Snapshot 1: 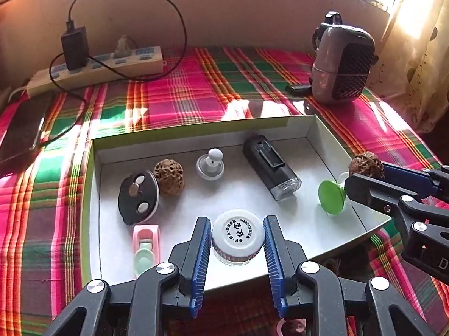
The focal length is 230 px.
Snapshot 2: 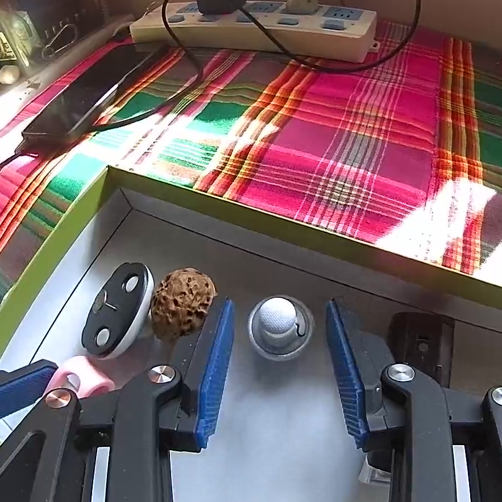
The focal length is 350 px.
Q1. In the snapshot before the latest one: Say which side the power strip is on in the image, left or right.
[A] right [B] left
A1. B

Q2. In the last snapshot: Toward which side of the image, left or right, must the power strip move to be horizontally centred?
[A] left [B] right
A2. A

